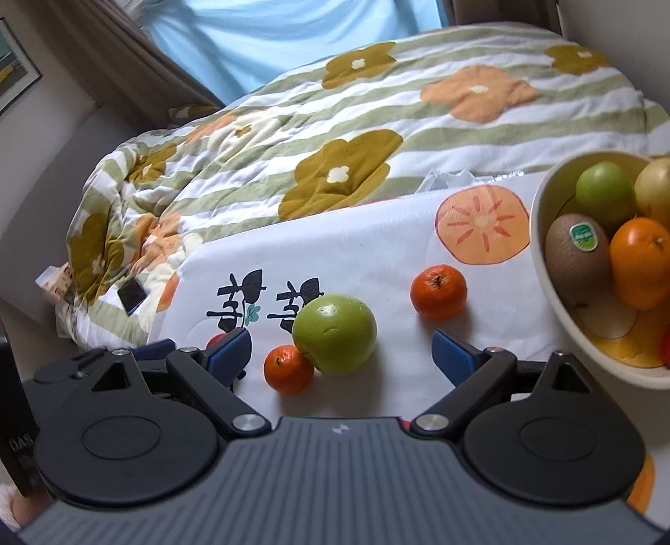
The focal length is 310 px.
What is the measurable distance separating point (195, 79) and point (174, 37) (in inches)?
10.84

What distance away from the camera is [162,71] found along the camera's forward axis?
1143mm

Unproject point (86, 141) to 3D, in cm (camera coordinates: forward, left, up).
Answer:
(101.4, 116.7, 53.5)

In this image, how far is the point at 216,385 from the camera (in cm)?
7.1

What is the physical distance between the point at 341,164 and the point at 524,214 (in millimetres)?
478

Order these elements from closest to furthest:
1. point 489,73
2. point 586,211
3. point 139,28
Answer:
point 586,211, point 489,73, point 139,28

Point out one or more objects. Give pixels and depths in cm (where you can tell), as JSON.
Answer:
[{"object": "cream bowl", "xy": [544, 269], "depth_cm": 16.2}, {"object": "small mandarin", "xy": [287, 369], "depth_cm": 20.4}, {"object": "small green apple", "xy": [605, 195]}, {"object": "yellowish fruit", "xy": [655, 189]}, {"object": "stickered kiwi", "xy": [577, 260], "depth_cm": 14.9}, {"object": "white cloth", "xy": [377, 255], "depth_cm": 26.0}]

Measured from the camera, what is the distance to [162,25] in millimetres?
1019

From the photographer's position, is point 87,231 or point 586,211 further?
point 87,231

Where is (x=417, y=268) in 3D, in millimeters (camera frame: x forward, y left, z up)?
(239, -61, -8)

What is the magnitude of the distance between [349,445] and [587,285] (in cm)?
17.9

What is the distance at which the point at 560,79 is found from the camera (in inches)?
21.49

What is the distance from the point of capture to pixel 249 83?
135.5 centimetres

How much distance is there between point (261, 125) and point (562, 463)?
1013 mm

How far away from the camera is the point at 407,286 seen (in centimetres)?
23.4

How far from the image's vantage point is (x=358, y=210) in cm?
30.1

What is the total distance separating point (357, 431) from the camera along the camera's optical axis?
0.055 m

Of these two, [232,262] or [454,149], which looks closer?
[232,262]
